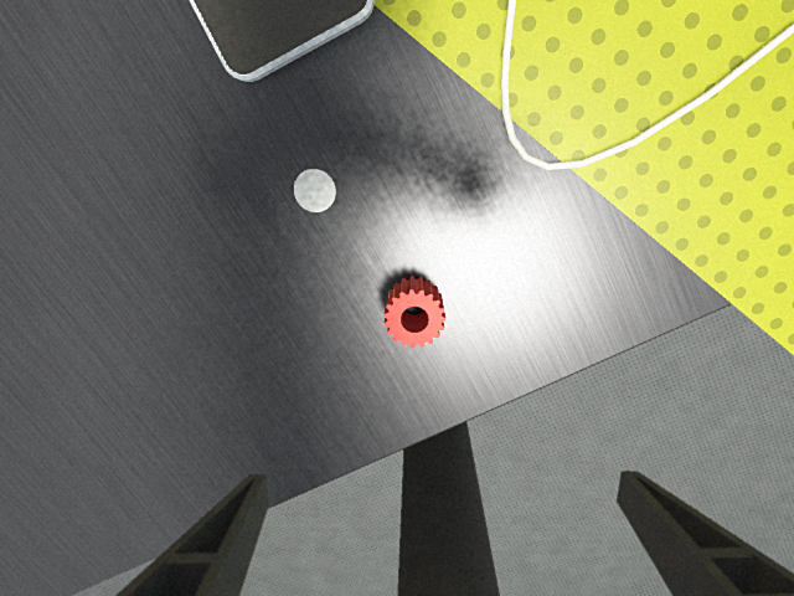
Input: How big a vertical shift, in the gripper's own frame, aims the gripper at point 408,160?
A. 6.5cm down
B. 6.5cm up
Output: B
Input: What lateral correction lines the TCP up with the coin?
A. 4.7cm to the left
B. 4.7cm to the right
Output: A
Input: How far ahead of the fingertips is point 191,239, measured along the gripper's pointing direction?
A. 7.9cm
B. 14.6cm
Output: B
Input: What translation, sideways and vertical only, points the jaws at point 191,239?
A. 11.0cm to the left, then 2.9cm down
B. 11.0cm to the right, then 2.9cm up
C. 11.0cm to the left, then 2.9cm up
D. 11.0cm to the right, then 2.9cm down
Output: C
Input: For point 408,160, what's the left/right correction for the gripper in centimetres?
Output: 0.3cm to the left
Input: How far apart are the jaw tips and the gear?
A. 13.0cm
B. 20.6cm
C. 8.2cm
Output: A
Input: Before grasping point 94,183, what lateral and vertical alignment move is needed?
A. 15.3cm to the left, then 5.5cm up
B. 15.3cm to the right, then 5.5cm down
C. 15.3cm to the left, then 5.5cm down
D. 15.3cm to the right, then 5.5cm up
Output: A
